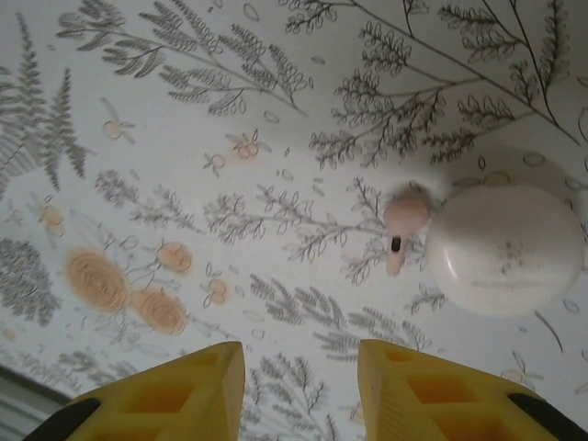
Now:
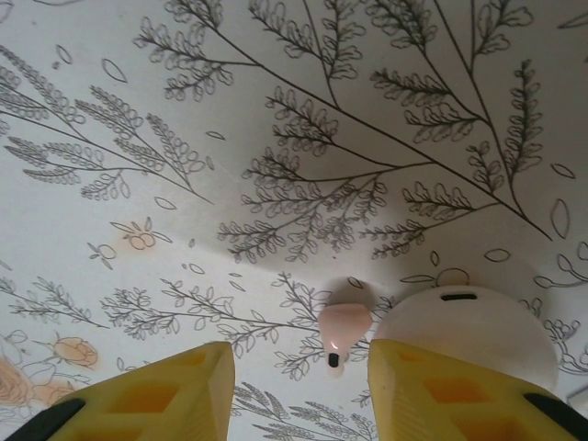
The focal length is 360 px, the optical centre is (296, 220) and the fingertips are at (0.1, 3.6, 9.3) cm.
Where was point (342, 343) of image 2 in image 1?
[402, 234]
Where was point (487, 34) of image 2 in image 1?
out of view
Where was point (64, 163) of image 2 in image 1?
[200, 86]
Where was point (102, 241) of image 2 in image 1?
[216, 151]
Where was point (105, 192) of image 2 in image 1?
[226, 108]
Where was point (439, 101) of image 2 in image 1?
[489, 28]
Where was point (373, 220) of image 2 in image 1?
[433, 128]
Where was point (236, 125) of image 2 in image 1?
[334, 52]
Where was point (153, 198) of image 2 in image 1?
[263, 113]
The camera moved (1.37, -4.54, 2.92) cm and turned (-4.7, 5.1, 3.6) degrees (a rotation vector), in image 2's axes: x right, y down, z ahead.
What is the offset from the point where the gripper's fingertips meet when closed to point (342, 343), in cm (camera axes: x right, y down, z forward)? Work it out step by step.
Match in image 1: (402, 234)
Lens distortion: small
With the camera's turn undone = (402, 234) rotated by (4.7, -5.1, -3.6) degrees = (368, 199)
Shift in y = 199 - 343 = -144 px
Pixels from centre = 199 - 220 = -21 px
Depth = (focal length * move down - pixels from centre * move ahead) / shift = (360 * (-4.54) - (-21) * 2.92) / (-144) = (-1634.4 - (-61.32)) / (-144) = -1573.08 / (-144) = 10.9 cm
Right of the camera = (x - centre x) * depth / focal length = (342 - 296) * 10.9 / 360 = 1.4 cm
Down from the camera = (y - centre y) * depth / focal length = (343 - 220) * 10.9 / 360 = 3.7 cm
From the fingertips = (right, down, depth) - fingertips = (1.4, 3.7, 10.9) - (0.1, 3.6, 9.3) = (1.3, 0.1, 1.6) cm
Would closing now pinch that exact spot? maybe
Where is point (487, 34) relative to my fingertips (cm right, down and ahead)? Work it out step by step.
Match in image 1: out of view, so can't triangulate
Estimated depth: about 7.4 cm
Right of the camera = (x - centre x) * depth / focal length = (487 - 296) * 7.4 / 360 = 3.9 cm
Down from the camera = (y - centre y) * depth / focal length = (34 - 220) * 7.4 / 360 = -3.8 cm
From the fingertips = (right, down, depth) - fingertips = (3.9, -3.8, 7.4) - (0.1, 3.6, 9.3) = (3.8, -7.4, -1.9) cm
Would closing now pinch that exact spot? no
